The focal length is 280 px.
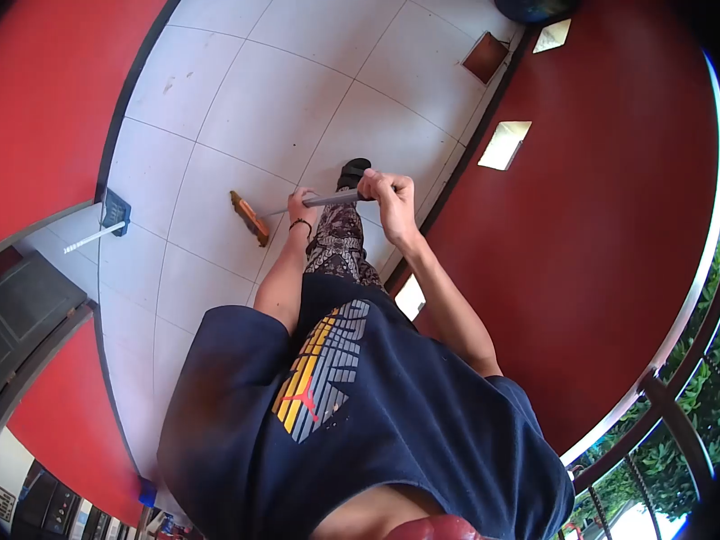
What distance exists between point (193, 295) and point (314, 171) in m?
1.059

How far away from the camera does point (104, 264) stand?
4.421 ft

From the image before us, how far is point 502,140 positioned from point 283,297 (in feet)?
3.948

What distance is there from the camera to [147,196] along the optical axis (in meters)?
1.205

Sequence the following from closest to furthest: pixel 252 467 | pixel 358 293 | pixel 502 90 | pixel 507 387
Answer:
pixel 252 467
pixel 507 387
pixel 358 293
pixel 502 90

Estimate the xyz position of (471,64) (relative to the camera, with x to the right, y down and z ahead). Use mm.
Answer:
(620, -1097, 1084)

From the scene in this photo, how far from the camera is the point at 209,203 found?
4.152 ft

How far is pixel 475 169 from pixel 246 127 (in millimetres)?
1133

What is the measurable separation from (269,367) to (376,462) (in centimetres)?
13.4

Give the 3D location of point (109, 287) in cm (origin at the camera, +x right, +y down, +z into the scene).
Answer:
(-185.6, 13.2, 141.5)

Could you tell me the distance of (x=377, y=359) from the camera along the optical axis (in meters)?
0.313

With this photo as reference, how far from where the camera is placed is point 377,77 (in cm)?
110.7

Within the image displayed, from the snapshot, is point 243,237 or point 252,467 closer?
point 252,467

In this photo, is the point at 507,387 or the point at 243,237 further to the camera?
the point at 243,237

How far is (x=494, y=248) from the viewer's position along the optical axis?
1187 mm

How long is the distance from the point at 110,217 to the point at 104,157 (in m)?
0.403

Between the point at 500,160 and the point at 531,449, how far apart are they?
4.054 feet

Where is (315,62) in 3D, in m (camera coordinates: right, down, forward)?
(-0.193, -1.005, 1.045)

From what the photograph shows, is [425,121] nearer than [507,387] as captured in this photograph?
No

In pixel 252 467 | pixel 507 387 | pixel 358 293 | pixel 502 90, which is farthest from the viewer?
pixel 502 90

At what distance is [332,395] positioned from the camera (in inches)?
9.26

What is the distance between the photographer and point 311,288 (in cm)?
57.6

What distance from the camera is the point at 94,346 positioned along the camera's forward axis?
143.4 cm
